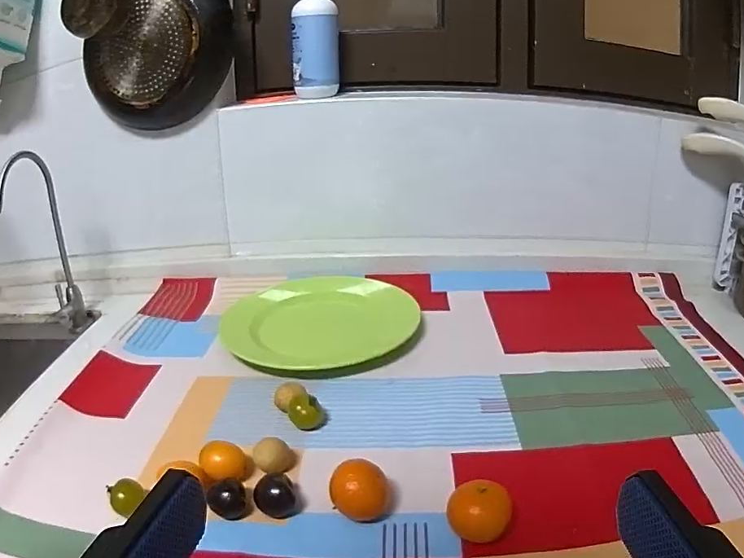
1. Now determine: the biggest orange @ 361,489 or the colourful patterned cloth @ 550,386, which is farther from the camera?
The colourful patterned cloth
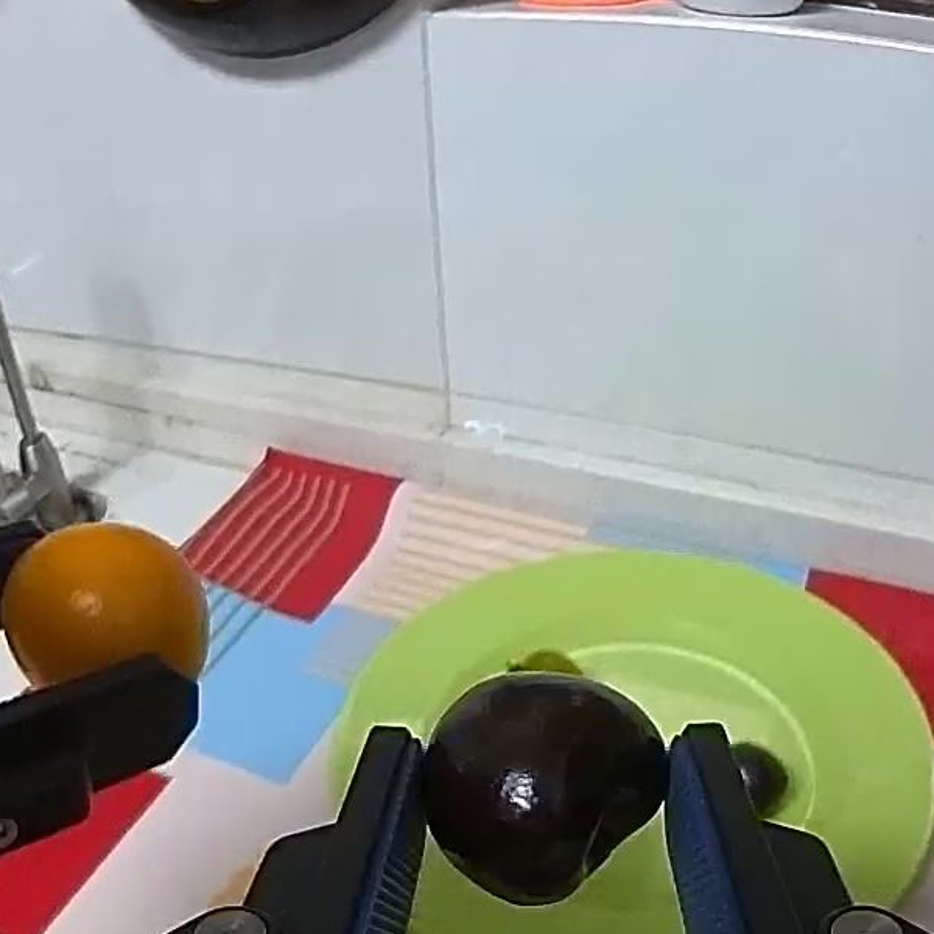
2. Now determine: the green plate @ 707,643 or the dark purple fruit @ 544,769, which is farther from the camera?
The green plate
